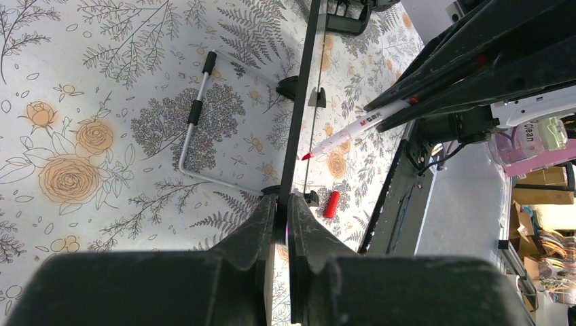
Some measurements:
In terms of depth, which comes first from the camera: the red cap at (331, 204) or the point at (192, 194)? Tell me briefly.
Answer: Looks like the point at (192, 194).
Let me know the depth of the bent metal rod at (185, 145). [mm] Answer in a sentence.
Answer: It's about 297 mm away.
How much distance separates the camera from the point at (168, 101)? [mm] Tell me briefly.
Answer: Around 296 mm.
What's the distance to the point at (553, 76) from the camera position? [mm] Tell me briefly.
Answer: Roughly 141 mm.
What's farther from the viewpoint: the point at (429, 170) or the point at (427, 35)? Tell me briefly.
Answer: The point at (427, 35), by depth.
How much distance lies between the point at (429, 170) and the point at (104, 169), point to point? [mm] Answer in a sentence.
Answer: It comes to 596 mm.
